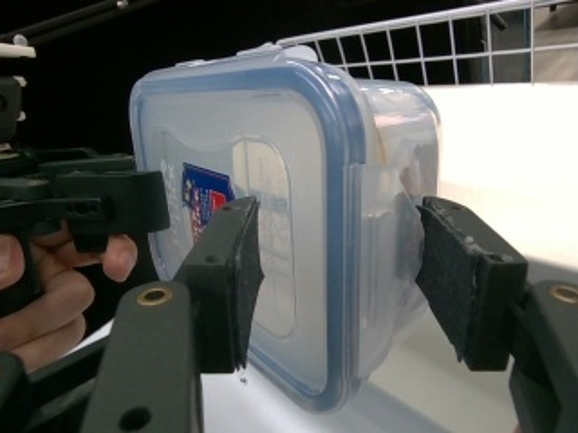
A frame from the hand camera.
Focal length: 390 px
- Where in the image can you see any container?
- x=251, y=181
- Please report the distance between the lens and point x=564, y=118.
- About 20.3 centimeters.
